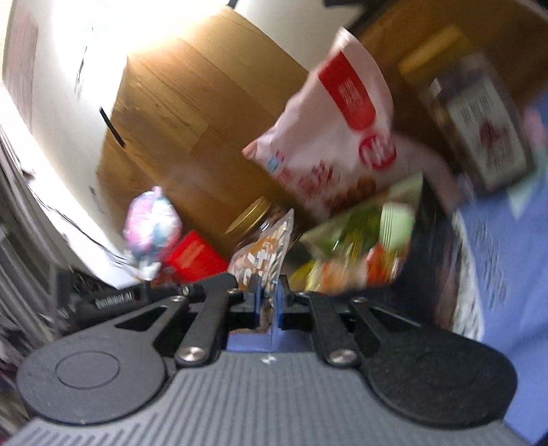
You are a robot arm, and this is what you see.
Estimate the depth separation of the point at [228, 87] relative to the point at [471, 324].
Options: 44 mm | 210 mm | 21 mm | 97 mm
210 mm
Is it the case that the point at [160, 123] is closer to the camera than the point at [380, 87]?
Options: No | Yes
No
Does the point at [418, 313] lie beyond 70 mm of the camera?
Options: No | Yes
Yes
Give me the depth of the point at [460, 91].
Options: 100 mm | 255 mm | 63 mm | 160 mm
160 mm
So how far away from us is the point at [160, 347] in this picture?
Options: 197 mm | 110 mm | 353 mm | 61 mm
61 mm
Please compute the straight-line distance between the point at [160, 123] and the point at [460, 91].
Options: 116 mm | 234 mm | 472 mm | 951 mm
472 mm
